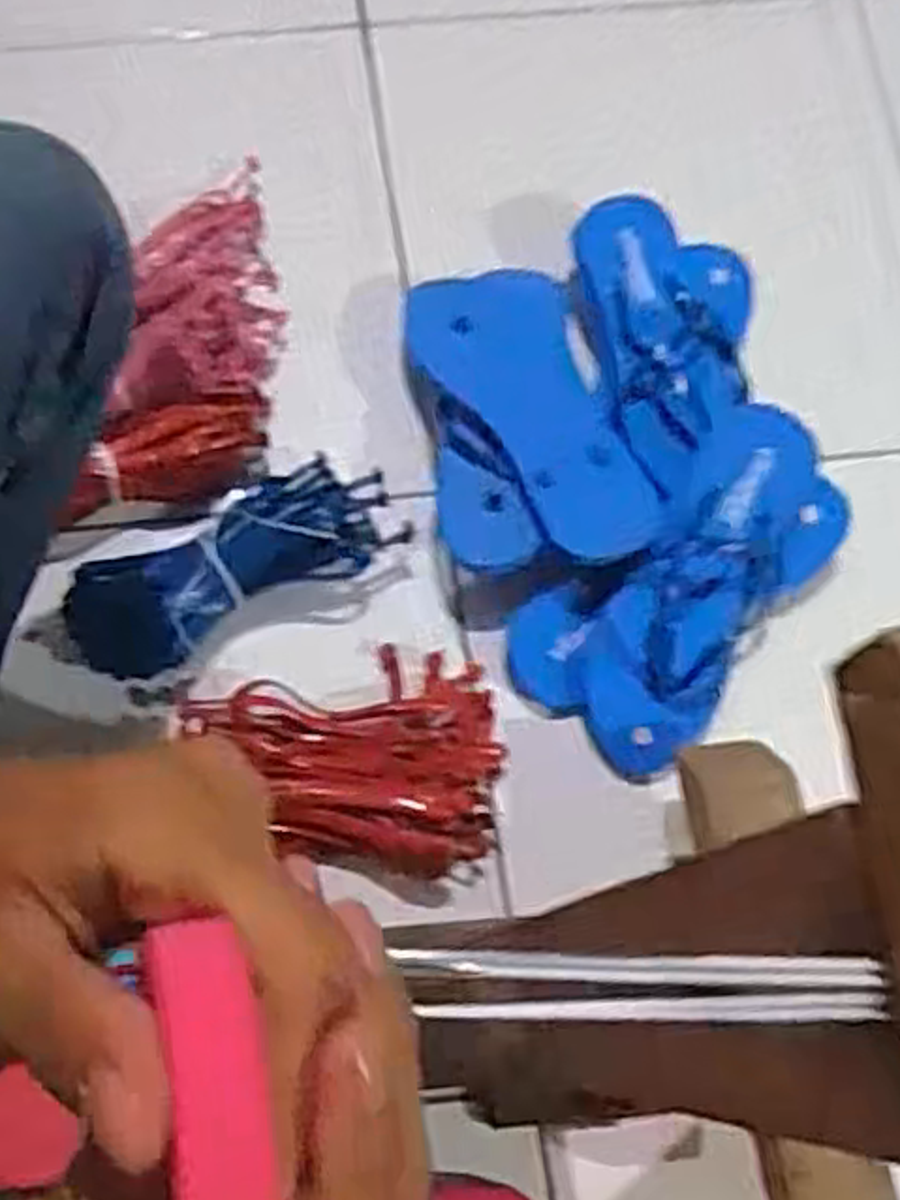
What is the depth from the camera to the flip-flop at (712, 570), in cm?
77.0
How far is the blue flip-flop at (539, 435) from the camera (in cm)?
78.4
